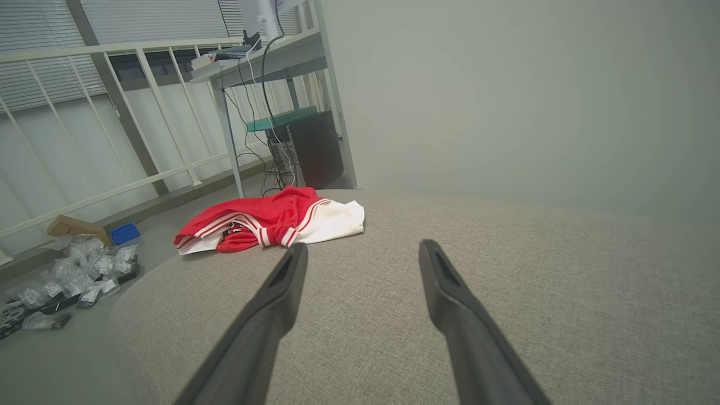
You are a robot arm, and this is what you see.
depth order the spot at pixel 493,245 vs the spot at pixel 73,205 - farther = the spot at pixel 73,205
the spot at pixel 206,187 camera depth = 231 centimetres
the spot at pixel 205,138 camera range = 228 centimetres
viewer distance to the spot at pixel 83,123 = 169 centimetres
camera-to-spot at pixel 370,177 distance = 96 centimetres
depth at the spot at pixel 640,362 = 17 centimetres
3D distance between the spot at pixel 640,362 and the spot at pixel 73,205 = 252 centimetres
